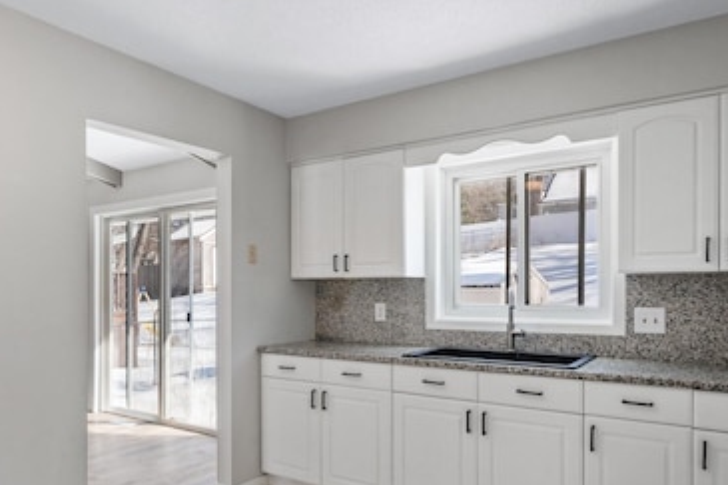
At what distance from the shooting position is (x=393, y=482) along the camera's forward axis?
113 inches

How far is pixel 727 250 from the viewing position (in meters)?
2.49

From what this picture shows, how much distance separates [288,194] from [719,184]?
2395 mm

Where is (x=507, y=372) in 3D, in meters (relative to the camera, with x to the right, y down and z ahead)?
(0.67, 0.62, 2.62)

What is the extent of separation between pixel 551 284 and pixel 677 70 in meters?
1.19

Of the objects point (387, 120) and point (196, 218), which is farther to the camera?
point (196, 218)

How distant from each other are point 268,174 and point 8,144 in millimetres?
1648

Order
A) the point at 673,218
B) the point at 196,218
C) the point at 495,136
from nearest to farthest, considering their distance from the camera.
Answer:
1. the point at 673,218
2. the point at 495,136
3. the point at 196,218

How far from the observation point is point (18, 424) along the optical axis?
2.15 metres

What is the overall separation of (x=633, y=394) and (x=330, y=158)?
7.29 feet

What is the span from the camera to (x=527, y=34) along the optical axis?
9.03ft

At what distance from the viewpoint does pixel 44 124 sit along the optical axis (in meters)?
2.40

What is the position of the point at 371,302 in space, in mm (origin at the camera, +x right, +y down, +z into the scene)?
(41, 414, 3720)

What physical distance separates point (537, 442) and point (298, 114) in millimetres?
2497

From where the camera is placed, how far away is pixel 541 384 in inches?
100.0

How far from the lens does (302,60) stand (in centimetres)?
295

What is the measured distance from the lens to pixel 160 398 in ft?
16.2

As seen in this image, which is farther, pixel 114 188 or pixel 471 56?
pixel 114 188

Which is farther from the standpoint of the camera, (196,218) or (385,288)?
(196,218)

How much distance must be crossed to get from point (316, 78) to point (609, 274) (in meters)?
1.91

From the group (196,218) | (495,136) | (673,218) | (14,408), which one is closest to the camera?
(14,408)

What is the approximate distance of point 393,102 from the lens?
3.46m

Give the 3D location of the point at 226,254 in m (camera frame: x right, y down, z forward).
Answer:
(-0.84, 0.08, 3.31)
